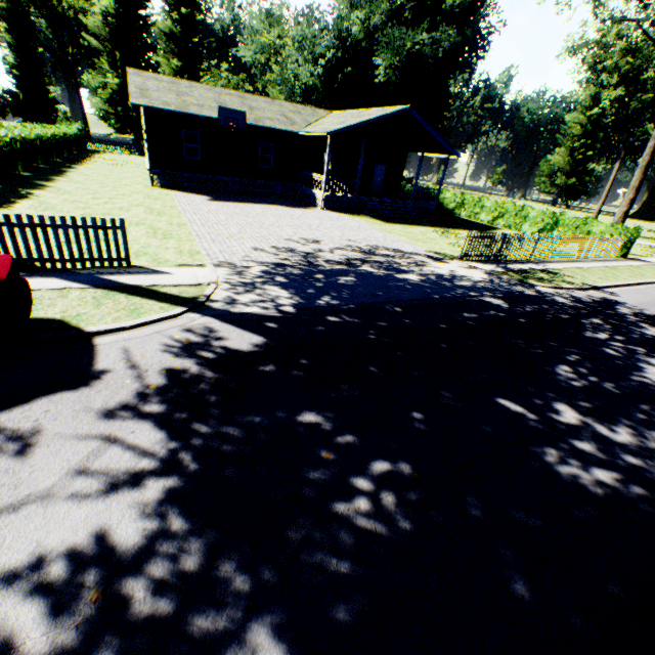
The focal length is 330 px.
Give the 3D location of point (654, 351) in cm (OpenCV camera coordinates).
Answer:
(825, 61, 827)

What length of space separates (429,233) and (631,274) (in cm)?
994

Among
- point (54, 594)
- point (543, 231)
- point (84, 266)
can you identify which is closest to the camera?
point (54, 594)

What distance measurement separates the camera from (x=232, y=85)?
62281 millimetres

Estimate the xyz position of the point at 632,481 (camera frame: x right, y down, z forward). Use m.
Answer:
(4.06, 2.05, 4.36)

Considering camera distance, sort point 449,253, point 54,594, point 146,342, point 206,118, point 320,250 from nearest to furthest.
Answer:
point 54,594, point 146,342, point 320,250, point 449,253, point 206,118

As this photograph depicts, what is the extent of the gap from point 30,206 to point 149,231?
5592 millimetres

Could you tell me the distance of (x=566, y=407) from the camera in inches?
222

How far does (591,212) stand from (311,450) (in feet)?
294

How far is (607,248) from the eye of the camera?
1912 cm

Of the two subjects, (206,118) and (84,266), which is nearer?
(84,266)

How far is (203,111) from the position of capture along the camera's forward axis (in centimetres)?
2033

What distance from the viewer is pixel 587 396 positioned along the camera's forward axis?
6039 millimetres

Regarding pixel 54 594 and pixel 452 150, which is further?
pixel 452 150

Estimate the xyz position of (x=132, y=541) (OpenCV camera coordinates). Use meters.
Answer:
(-1.75, 1.93, 2.94)

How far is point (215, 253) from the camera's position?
35.3 feet

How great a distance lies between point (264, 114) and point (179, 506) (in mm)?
26412

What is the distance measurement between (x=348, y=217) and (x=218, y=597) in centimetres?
2064

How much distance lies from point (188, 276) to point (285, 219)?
1027cm

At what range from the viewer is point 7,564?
2.69 metres

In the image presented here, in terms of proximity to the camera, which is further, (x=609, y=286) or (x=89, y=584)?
(x=609, y=286)

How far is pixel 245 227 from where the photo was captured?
1462cm

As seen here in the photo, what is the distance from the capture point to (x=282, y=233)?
1452cm
